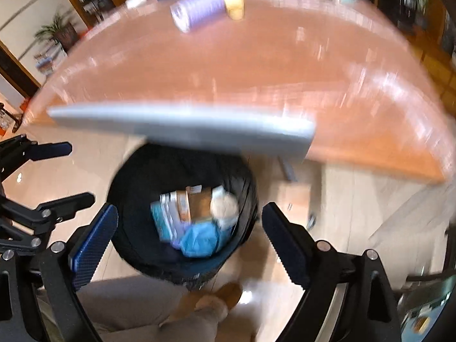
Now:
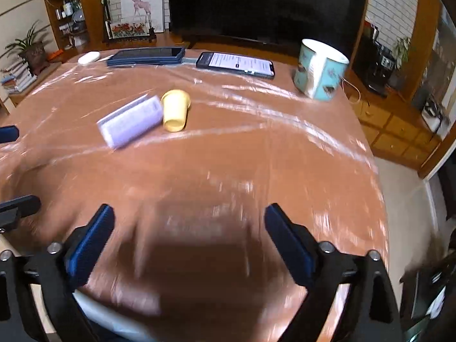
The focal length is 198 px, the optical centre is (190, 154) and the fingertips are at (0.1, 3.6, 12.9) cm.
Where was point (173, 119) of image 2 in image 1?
[234, 5]
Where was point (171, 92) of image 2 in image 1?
out of view
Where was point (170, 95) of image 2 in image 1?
out of view
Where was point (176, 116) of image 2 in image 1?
[236, 2]
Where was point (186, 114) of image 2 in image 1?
[243, 4]
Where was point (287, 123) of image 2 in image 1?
[324, 10]
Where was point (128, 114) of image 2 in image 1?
[198, 0]
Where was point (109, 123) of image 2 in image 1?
[184, 3]
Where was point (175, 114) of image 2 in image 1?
[234, 1]
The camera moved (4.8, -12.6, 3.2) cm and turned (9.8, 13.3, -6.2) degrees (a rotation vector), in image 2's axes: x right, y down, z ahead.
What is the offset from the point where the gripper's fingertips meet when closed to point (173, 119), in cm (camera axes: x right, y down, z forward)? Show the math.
In image 1: (234, 5)
Lens distortion: too large to triangulate
Depth by eye: about 23.2 cm
Right of the camera = (x - centre x) * depth / focal length = (173 - 190) * 23.2 / 198 = -2.0 cm
Down from the camera = (y - centre y) * depth / focal length = (119 - 154) * 23.2 / 198 = -4.1 cm
Offset = (right, down, depth) - fingertips = (-2.0, -4.1, 23.2) - (0.1, 3.6, 12.9) = (-2.1, -7.7, 10.3) cm
Is that point where the fingertips would close? no
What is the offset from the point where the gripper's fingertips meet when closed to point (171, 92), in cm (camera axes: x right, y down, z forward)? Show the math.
In image 1: out of view, so can't triangulate
Depth by eye: about 24.0 cm
Right of the camera: about -2.4 cm
Down from the camera: about -7.8 cm
Offset = (right, down, depth) - fingertips = (-2.4, -7.8, 24.0) - (0.1, 3.6, 12.9) = (-2.5, -11.4, 11.1) cm
Is that point where the fingertips would close? no
